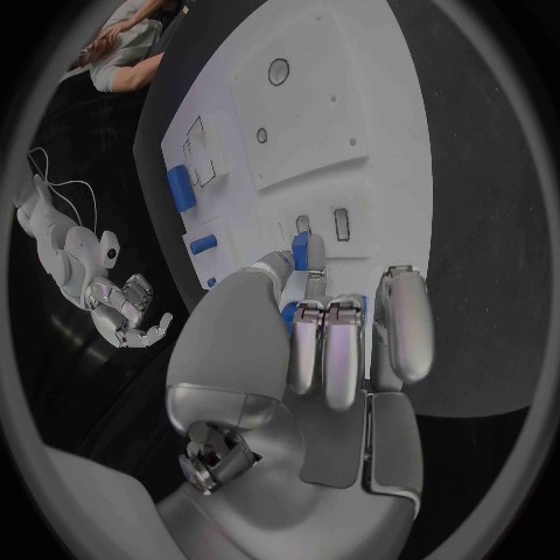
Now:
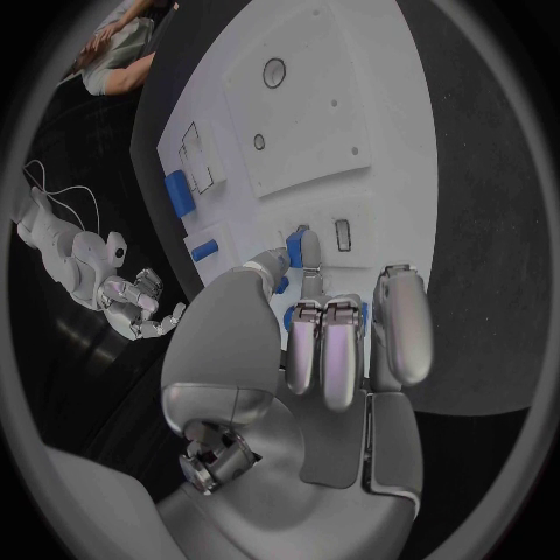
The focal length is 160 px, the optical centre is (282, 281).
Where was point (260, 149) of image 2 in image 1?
[263, 143]
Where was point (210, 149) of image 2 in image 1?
[214, 143]
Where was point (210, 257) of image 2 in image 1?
[208, 252]
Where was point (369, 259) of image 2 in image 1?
[367, 248]
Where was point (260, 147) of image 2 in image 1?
[263, 140]
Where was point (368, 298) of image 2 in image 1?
[367, 291]
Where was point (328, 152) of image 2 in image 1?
[327, 143]
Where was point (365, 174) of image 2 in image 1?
[363, 164]
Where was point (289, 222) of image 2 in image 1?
[289, 213]
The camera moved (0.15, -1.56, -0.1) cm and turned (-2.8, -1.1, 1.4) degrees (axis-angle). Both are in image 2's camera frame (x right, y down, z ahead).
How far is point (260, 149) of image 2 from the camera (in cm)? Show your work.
In image 1: (263, 143)
Lens distortion: too large to triangulate
Estimated depth ≈ 12.5 cm
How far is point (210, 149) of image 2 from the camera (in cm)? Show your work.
In image 1: (214, 143)
Lens distortion: too large to triangulate
Estimated depth ≈ 15.0 cm
